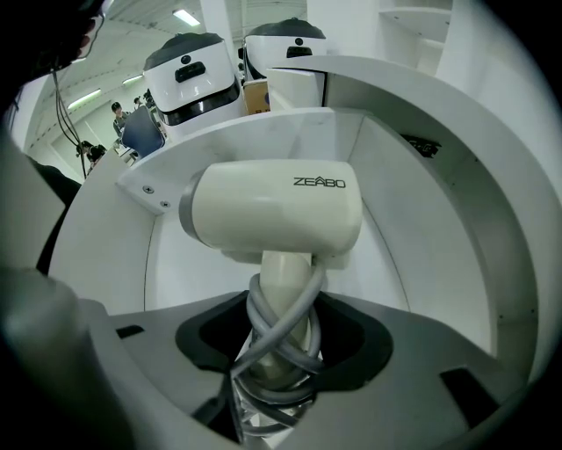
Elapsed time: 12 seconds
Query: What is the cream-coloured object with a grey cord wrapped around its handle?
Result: It is a hair dryer.
Query: Is the point at <399, 207> more than 5 centimetres from where the picture was taken? Return a boolean.
Result: true
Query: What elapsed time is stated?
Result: The stated elapsed time is 12 seconds.
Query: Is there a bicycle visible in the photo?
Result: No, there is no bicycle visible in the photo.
Query: Depth-wise, which is further back, the cream hair dryer at <272, 206> or the point at <202, 271>? Reply in plain English.
Result: The point at <202, 271>, it's more distant.
Query: Tell me how far it is between the cream hair dryer at <272, 206> and the point at <237, 257>. Reply in plain English.
Result: Close to 7.3 centimetres.
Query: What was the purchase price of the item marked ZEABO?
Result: Cannot be determined from the photo.
Query: At what distance from the camera does the point at <369, 275> appear? Reply in plain English.
Result: That's 11.1 centimetres.
